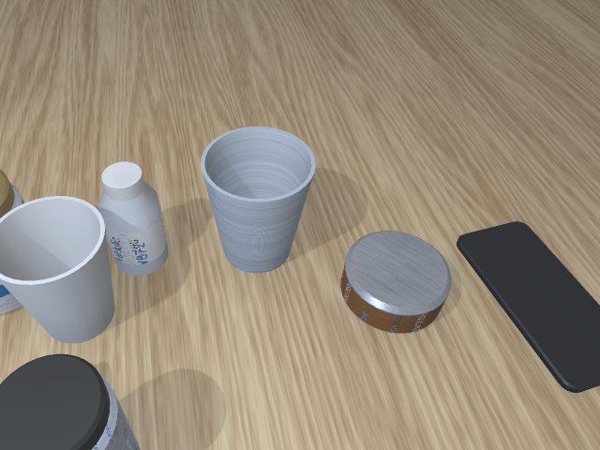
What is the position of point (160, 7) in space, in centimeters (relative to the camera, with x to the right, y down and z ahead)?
(-21.6, -33.8, 76.9)

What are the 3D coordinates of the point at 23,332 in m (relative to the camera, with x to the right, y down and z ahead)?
(-0.218, 0.085, 0.384)

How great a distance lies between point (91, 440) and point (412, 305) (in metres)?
0.243

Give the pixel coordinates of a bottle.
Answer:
(132, 219)

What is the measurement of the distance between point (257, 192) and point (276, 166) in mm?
35

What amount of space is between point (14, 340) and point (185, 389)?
142mm

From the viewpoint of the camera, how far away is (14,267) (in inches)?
13.83

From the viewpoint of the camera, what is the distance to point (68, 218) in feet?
1.202

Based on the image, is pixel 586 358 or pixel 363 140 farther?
pixel 363 140

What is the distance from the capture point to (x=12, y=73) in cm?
62.4

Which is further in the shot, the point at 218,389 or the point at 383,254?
the point at 383,254

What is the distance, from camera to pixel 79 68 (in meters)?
0.640

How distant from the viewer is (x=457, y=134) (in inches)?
23.47

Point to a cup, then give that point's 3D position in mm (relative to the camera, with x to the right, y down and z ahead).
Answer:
(257, 175), at (-38, -43, 444)

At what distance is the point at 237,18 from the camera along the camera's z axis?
2.486ft

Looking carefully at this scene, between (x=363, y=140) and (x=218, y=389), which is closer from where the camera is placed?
(x=218, y=389)

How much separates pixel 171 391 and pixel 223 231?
0.128 metres

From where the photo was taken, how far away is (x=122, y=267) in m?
0.426

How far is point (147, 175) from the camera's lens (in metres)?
0.514
